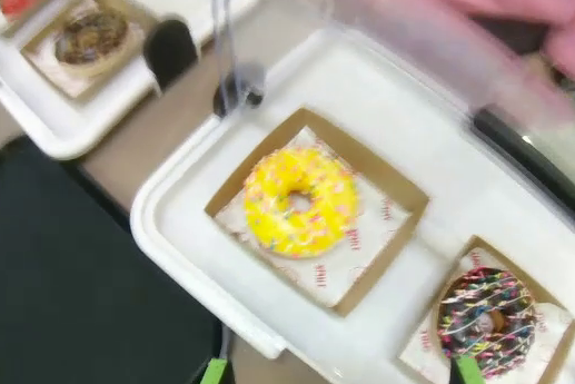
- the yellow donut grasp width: 0.089m
